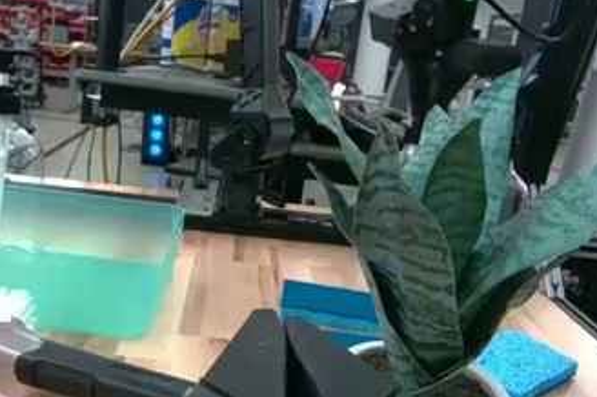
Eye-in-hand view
> Say whether the plant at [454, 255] is less than 10 centimeters from the pincer tips.
Options: Yes | No
No
> Say whether the blue sponge at [530, 368] is less than 25 centimeters from the pincer tips.
Options: Yes | No
No
